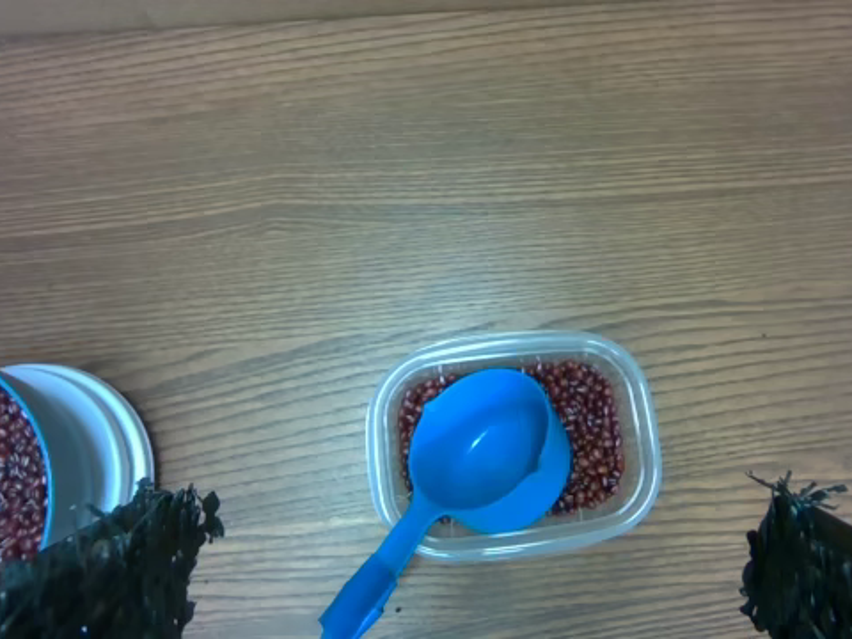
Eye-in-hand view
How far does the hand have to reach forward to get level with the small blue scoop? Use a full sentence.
Looking down the gripper's axis, the fingertips are behind the small blue scoop by 6 inches.
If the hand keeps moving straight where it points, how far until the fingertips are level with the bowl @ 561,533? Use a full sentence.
Only counting the approach direction, the bowl @ 561,533 is forward of the fingertip plane by 6 inches.
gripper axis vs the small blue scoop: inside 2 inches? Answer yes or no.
No
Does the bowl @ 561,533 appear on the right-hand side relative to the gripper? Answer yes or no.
Yes
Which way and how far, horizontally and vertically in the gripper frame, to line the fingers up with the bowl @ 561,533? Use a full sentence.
To line the gripper up with the bowl @ 561,533 in its own frame, it should move 2 inches to the right and 6 inches down.
